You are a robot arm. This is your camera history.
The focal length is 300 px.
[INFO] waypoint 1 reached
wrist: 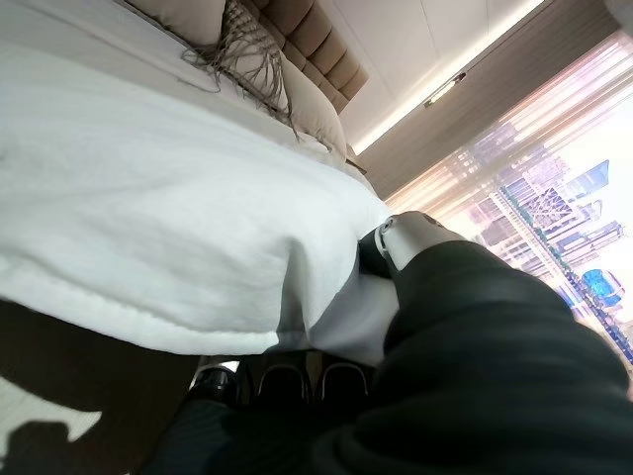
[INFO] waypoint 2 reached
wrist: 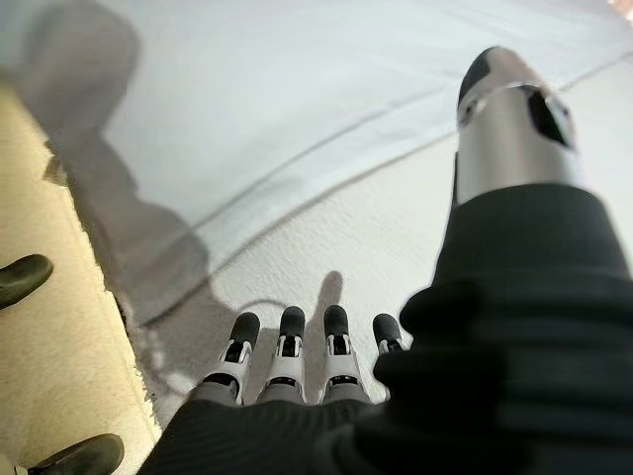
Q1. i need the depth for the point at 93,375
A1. 53.5 cm

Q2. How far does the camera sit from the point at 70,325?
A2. 56.1 cm

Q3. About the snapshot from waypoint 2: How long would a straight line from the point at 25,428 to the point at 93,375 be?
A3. 11.5 cm

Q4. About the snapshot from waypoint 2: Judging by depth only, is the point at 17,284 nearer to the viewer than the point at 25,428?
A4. no

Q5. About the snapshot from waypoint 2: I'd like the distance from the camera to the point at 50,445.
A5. 47.8 cm

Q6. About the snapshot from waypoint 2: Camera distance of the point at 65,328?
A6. 55.8 cm

